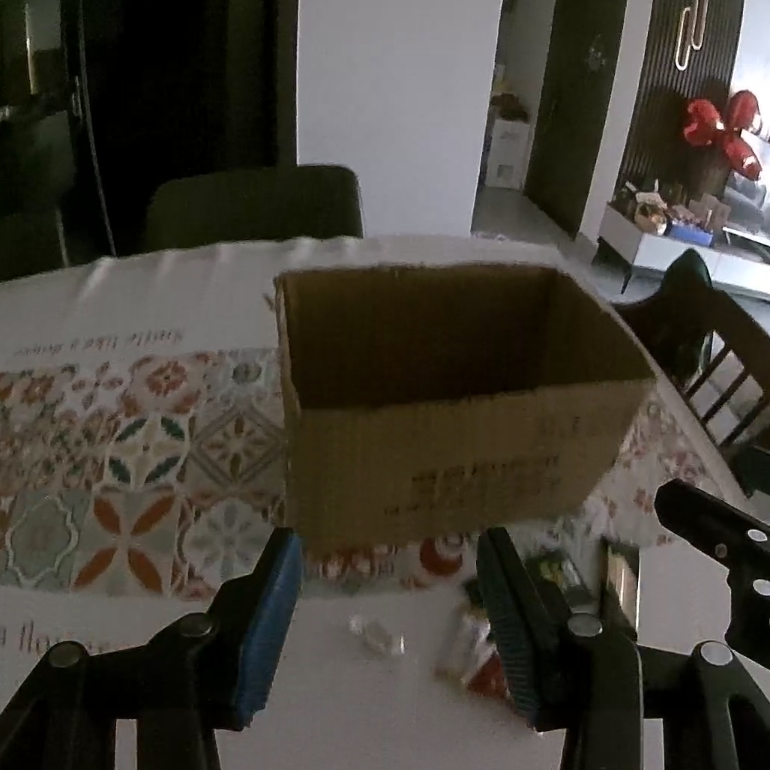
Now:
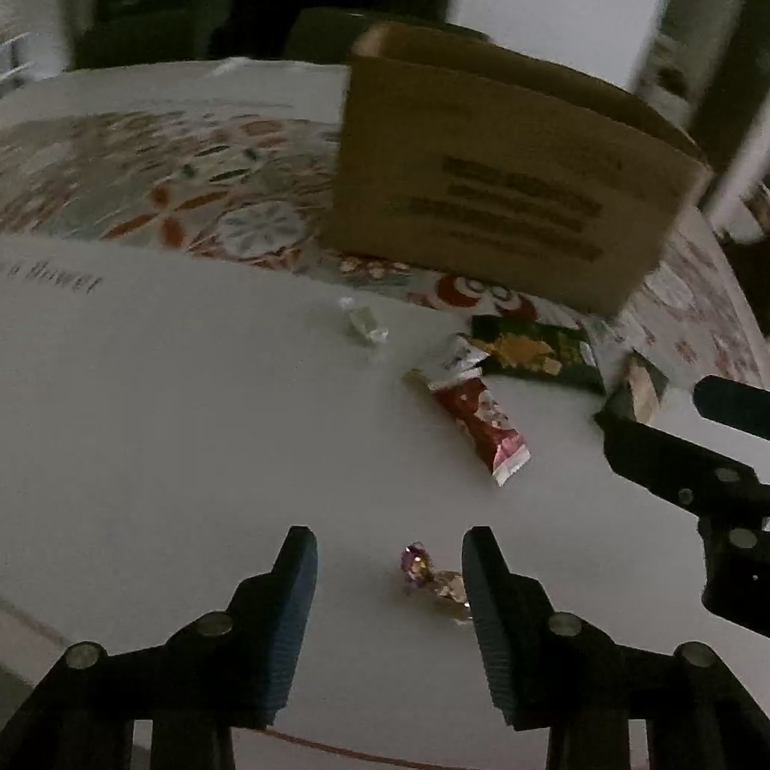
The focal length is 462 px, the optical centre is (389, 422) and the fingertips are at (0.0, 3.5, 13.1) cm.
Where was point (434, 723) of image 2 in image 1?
out of view
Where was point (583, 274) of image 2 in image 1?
[549, 497]
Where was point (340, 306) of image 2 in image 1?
[351, 628]
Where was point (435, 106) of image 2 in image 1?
[390, 447]
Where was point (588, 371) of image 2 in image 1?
[577, 591]
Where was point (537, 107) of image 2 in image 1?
[494, 413]
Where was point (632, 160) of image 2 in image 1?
[587, 412]
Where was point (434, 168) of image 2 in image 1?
[402, 483]
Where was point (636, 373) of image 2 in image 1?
[613, 564]
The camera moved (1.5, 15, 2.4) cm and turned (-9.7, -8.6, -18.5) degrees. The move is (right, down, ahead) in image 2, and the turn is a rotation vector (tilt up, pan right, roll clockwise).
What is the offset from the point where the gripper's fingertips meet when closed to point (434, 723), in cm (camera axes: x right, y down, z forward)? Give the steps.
Same point in image 1: out of view, so can't triangulate
Depth ≈ 16.8 cm
Right of the camera ≈ 2.0 cm
Down from the camera ≈ 13.0 cm
Offset = (right, down, depth) − fingertips = (2.0, 13.0, 16.8) − (0.0, 3.5, 13.1) = (2.0, 9.5, 3.7) cm
Would the fingertips close on that exact spot? no
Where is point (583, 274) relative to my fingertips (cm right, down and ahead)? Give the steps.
Same point in image 1: (549, 497)
Lens distortion: too large to triangulate
Depth ≈ 29.4 cm
Right of the camera ≈ 13.7 cm
Down from the camera ≈ -10.4 cm
Offset = (right, down, depth) − fingertips = (13.7, -10.4, 29.4) − (0.0, 3.5, 13.1) = (13.7, -13.9, 16.3) cm
Would the fingertips close on that exact spot? no
